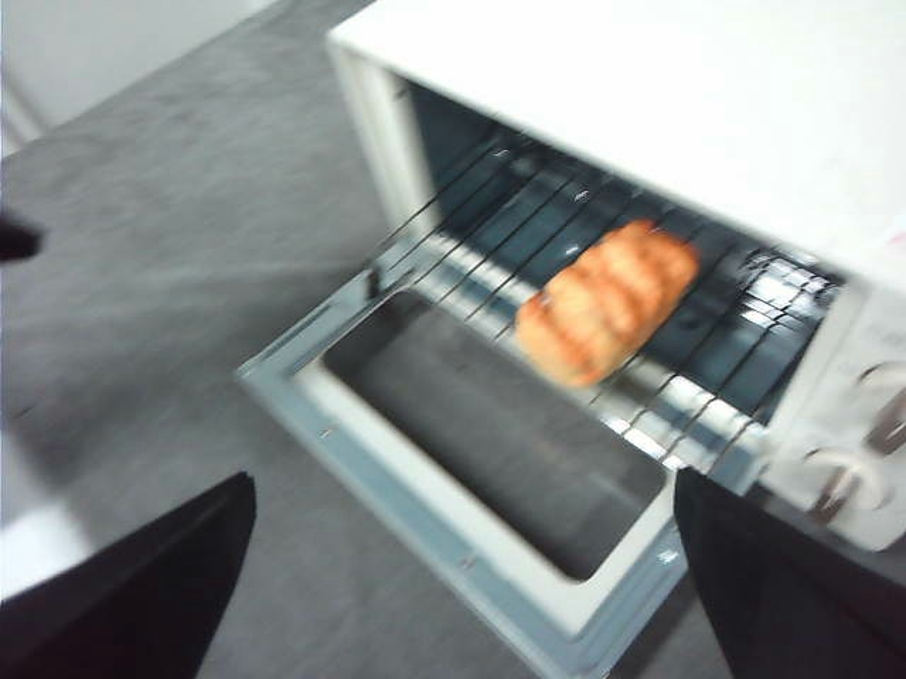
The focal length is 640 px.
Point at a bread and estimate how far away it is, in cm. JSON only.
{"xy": [599, 310], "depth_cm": 32.0}
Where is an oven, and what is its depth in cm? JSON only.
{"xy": [524, 128], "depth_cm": 29.7}
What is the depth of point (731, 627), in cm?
10.1
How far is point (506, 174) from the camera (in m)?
0.506
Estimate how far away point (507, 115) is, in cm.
29.8
